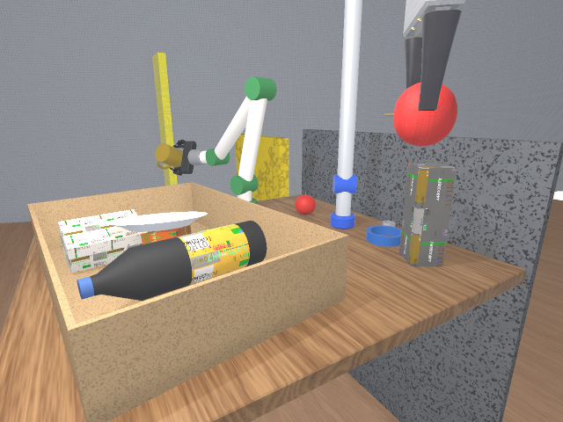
### What's the 3D distance the surface at (413, 293) to the box at (96, 240)? Answer in a sentence.
As the crow flies, the surface at (413, 293) to the box at (96, 240) is 0.631 m.

### Which sits further from the lens, the surface at (108, 341) or the surface at (304, 213)? Answer in a sentence.
Of the pair the surface at (304, 213) and the surface at (108, 341), the one farther out is the surface at (304, 213).

### From the camera's point of view, is the plate at (157, 219) more than 0.4 m away? (yes/no)
Yes

### Depth of the mug at (168, 156) from the viewer? Answer in a sentence.
The mug at (168, 156) lies at roughly 1.330 m from the camera.

### Does the box at (96, 240) sit beyond the 1 m mark from the camera? (yes/no)
No

### i need the depth for the surface at (187, 154)
Tell me briefly.
The camera depth at the surface at (187, 154) is 1.338 m.

### From the camera's point of view, is the surface at (309, 297) or the surface at (103, 320) farther away? Answer in a sentence.
Checking the surface at (103, 320) against the surface at (309, 297), the farther from the camera turns out to be the surface at (309, 297).

